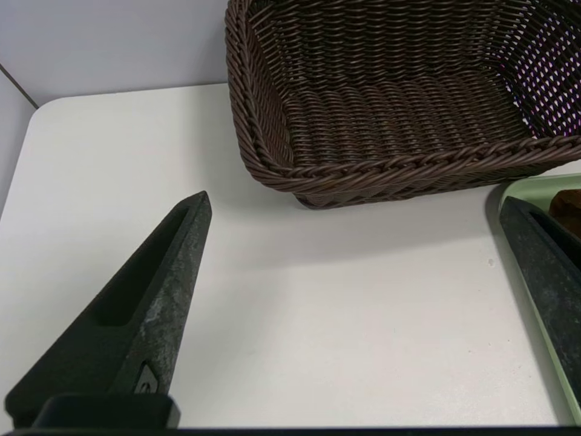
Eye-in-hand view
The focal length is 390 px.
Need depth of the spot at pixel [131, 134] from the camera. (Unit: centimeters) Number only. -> 39.5
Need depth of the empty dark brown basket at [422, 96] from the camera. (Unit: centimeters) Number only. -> 37.7
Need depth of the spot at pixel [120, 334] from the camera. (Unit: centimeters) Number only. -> 7.3
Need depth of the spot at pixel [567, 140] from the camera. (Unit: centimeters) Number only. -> 23.9
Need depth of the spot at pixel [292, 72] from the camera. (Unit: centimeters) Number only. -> 37.7
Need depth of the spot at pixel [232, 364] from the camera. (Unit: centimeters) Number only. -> 28.3
